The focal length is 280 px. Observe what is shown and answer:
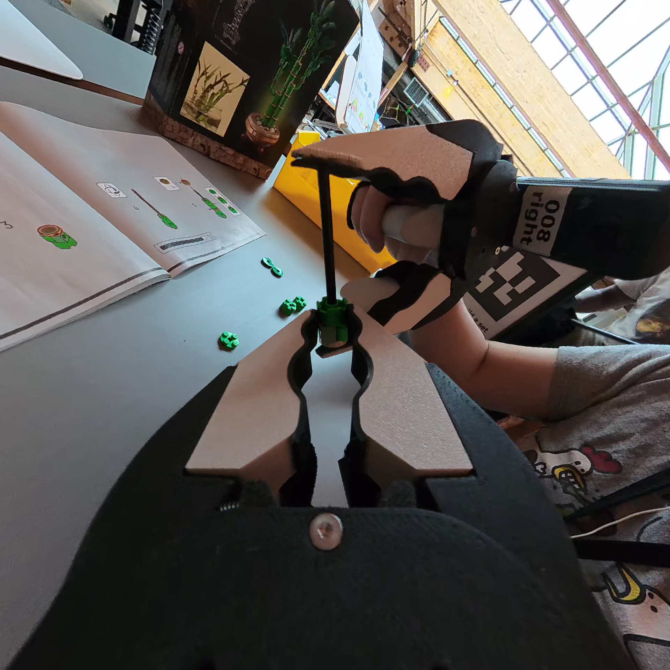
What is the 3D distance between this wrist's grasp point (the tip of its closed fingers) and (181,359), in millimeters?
123

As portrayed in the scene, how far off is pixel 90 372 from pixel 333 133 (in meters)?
1.54

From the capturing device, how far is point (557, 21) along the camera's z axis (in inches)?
183.07

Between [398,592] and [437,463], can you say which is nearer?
[398,592]

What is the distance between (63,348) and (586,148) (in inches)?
273.89

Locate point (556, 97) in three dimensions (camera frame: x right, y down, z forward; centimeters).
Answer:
(355.2, -380.9, 450.2)

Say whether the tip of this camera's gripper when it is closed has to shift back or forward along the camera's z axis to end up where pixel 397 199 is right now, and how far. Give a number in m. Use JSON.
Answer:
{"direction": "forward", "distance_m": 0.042}

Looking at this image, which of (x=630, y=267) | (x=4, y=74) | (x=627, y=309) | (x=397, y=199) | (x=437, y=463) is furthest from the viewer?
(x=627, y=309)

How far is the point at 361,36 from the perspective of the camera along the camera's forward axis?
3.693ft

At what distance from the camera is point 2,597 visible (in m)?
0.10

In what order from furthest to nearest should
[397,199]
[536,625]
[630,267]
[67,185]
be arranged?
[67,185] > [397,199] > [630,267] > [536,625]

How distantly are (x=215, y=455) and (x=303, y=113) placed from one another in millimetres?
557

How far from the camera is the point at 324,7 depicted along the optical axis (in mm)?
359

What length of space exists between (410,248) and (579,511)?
310 millimetres

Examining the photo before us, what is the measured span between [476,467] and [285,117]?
550mm

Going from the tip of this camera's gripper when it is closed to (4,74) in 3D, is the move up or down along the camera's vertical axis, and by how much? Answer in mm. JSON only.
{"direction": "up", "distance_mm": 216}

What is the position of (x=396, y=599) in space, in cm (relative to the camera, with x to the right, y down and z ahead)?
(0.9, 4.0, 4.2)

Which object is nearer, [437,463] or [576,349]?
[437,463]

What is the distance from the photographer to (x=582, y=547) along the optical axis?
10.20 inches

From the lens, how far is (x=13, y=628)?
9.8 centimetres

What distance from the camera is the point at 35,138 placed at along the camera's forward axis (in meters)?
0.22

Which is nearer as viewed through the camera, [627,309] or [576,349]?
[576,349]

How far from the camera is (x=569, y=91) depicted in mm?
4939

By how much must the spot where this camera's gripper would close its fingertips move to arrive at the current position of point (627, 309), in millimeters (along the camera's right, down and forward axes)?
(874, -63, 685)

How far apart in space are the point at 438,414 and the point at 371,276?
55.2 centimetres

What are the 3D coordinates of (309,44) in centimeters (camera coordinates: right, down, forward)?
(-3.5, -39.6, 38.4)

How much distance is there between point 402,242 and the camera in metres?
0.21
